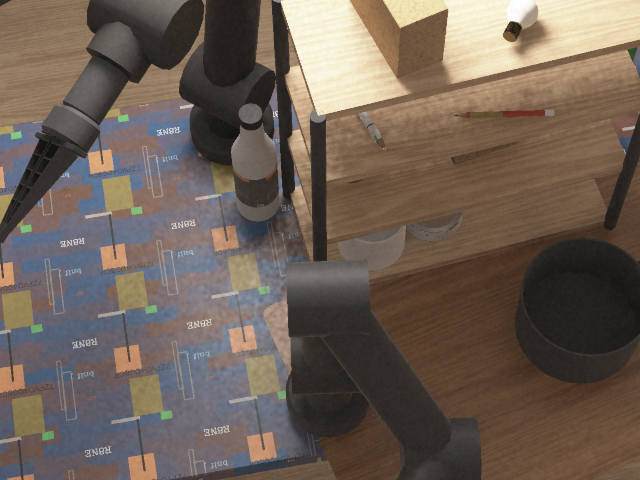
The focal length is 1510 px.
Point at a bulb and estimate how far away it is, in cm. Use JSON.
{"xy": [519, 18], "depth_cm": 167.3}
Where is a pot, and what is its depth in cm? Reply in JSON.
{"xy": [579, 310], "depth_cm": 203.5}
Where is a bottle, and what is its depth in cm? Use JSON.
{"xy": [255, 167], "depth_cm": 198.1}
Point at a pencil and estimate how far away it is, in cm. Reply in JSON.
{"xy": [508, 113], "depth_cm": 181.3}
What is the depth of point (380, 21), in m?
1.642
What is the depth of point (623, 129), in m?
2.173
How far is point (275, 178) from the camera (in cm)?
203.7
